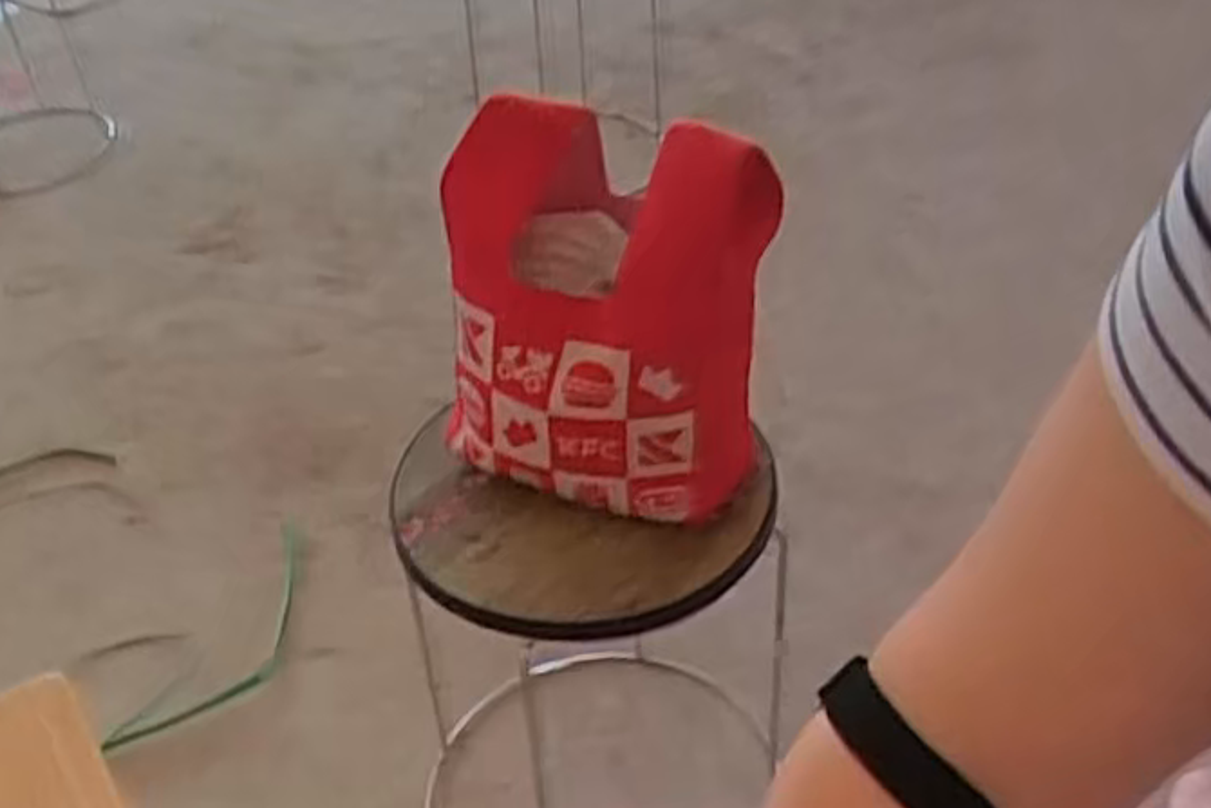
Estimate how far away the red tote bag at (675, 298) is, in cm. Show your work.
Endpoints: (589, 107), (592, 507)
True span ≈ 26.5 cm
Apparent span = √((592 - 589)² + (507 - 107)²) = 400 px
Focal length ≈ 1200 px
Depth = focal length · true span / apparent span = 1200 · 26.5 / 400 = 79.5 cm
